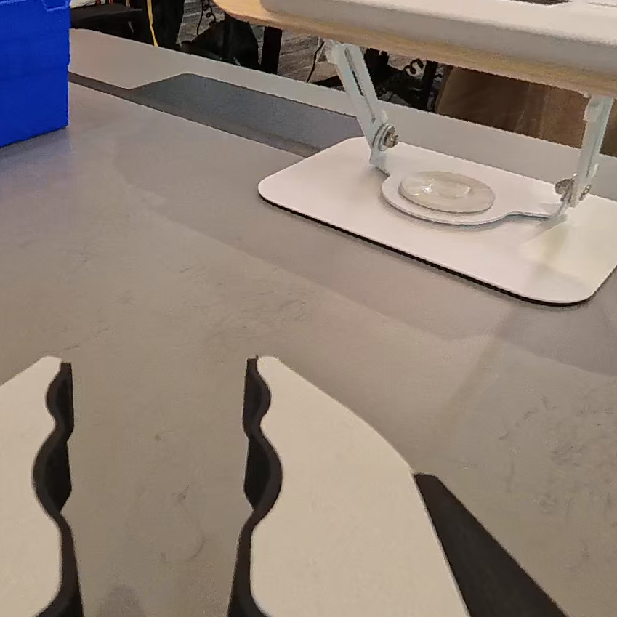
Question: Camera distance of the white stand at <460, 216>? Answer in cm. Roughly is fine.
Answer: Maybe 44 centimetres.

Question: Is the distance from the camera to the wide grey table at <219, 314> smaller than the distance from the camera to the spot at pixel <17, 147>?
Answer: Yep

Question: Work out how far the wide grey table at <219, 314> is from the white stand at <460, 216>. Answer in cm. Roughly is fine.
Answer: That's roughly 19 centimetres.

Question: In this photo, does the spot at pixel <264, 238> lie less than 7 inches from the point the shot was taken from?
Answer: Nope

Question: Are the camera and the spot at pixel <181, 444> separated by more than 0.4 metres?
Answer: Nope

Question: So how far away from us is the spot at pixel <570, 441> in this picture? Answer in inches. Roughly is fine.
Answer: Estimated at 11 inches.

